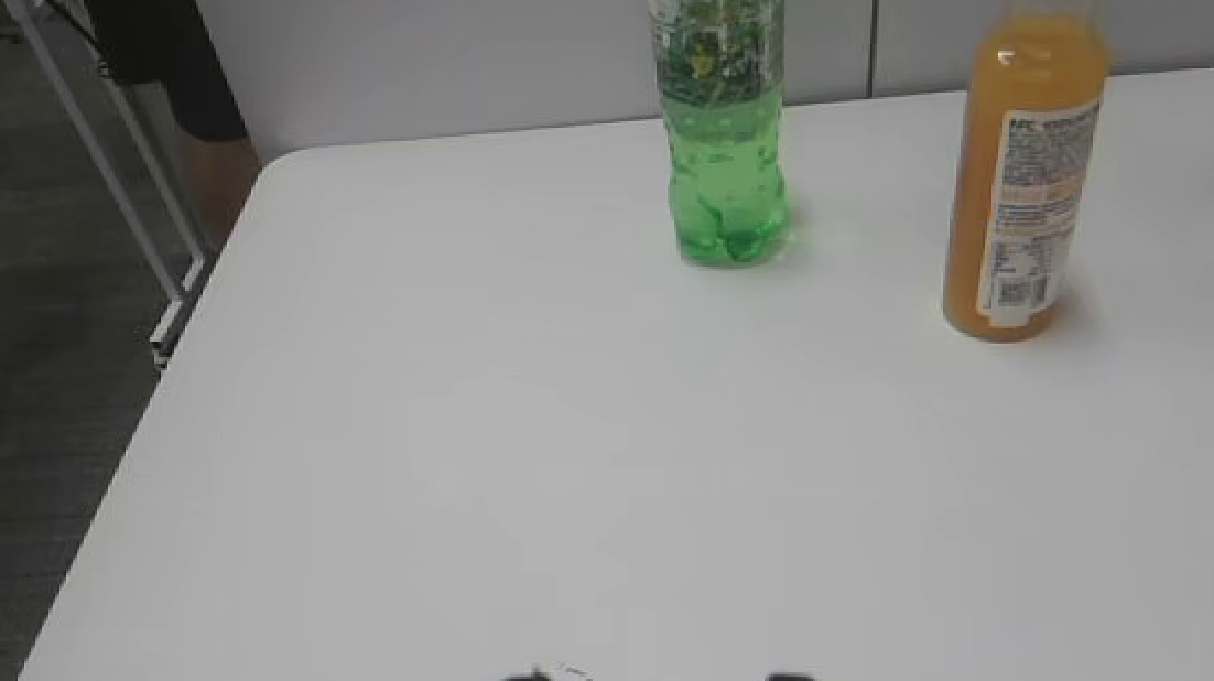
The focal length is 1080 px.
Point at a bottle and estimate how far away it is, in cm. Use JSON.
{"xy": [1041, 67], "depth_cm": 40.9}
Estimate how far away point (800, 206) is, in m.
0.596
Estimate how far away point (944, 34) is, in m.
0.639
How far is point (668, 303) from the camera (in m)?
0.547
